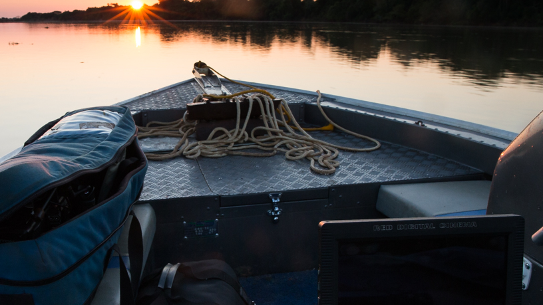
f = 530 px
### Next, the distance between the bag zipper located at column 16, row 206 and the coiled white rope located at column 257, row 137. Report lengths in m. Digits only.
1.451

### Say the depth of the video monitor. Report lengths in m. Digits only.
0.630

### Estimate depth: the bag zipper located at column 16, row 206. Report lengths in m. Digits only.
0.851

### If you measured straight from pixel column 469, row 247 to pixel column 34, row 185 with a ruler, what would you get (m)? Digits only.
0.666

